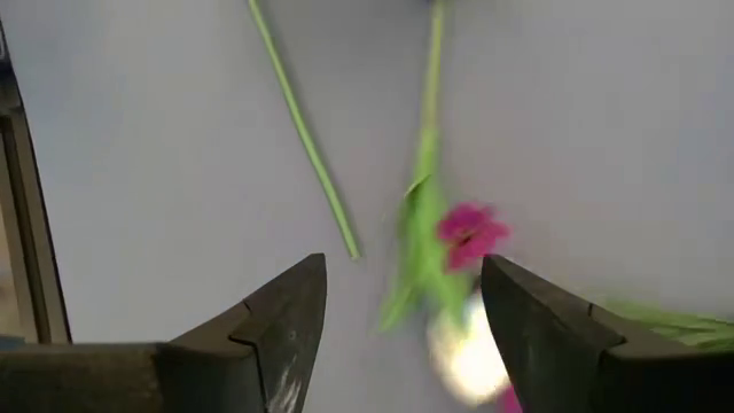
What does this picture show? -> A dark two-fingered gripper is held over a pale grey surface with green stems, a magenta flower and a blurry whitish object on it.
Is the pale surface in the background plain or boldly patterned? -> Plain, with no bold pattern
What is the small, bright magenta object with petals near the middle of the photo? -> It is a flower, probably an artificial one.
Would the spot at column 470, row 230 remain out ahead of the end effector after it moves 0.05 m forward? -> Yes.
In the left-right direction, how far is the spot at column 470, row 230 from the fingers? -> Right: 0.042 m.
